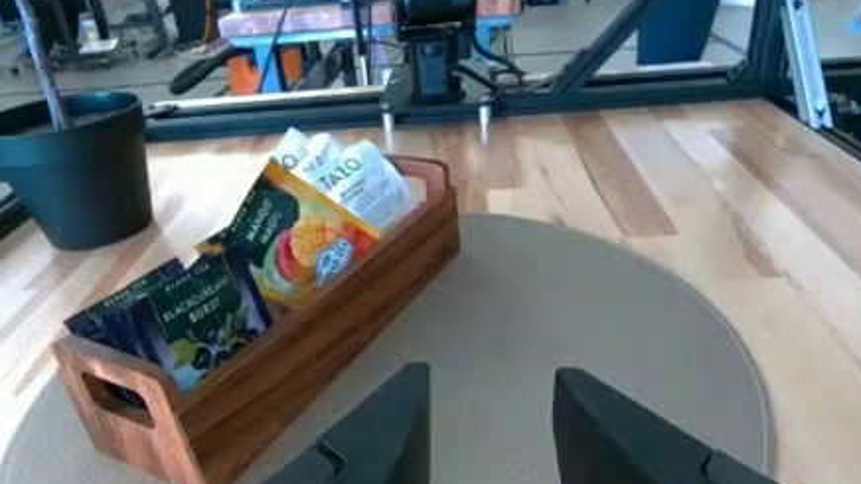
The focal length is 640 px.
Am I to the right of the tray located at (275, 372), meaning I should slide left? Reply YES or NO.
YES
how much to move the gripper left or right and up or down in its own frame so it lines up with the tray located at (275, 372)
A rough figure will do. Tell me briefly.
It's 0.09 meters left and 0.09 meters down.
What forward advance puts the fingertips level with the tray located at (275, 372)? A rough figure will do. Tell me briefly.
0.18 meters forward.
